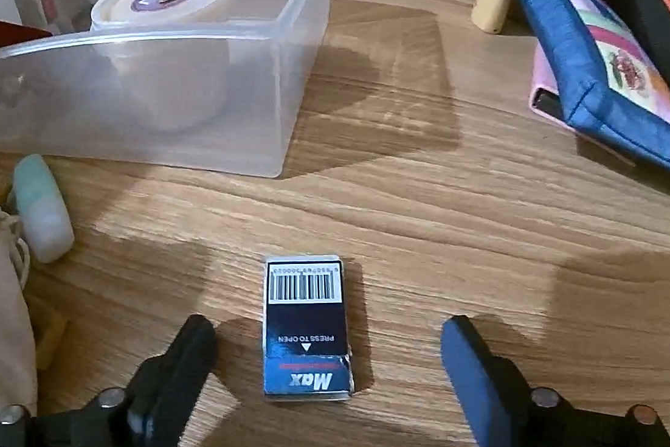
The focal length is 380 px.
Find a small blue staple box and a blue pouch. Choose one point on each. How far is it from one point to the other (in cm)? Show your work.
Small blue staple box: at (306, 328), depth ≈ 11.5 cm
Blue pouch: at (613, 84), depth ≈ 12.6 cm
Offset across the image ≈ 16.9 cm
Depth offset = 12.6 - 11.5 = 1.1 cm
Straight-line distance = √(offset across the image² + depth offset²) = √(16.9² + 1.1²) = 16.9 cm
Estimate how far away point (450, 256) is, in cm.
13.8
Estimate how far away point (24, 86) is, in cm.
11.7
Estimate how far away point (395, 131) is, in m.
0.175
